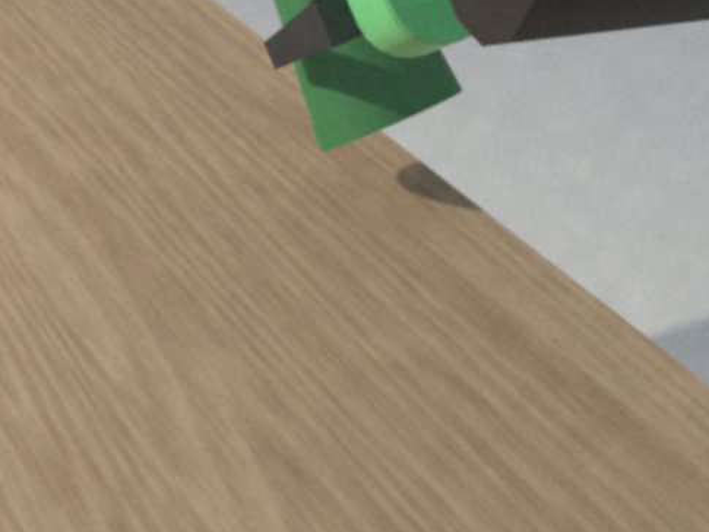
The range from the camera to the spot at pixel (x=358, y=312) is 0.574m.
In this image, the depth of the spot at pixel (x=708, y=100) is roughly 2.657m.
The depth offset of the spot at pixel (x=290, y=91) relative to the spot at pixel (x=361, y=91) is 0.157m.
In this image, the depth of the spot at pixel (x=374, y=81) is roughly 0.609m.
The depth at the spot at pixel (x=358, y=5) is 0.494m.
In the real scene, the spot at pixel (x=408, y=132) and the spot at pixel (x=361, y=91) are separated by 1.930m, point to point.
The depth of the spot at pixel (x=408, y=132) is 2.530m.
The distance from the spot at pixel (x=358, y=312) to the spot at pixel (x=290, y=91) is 0.232m.
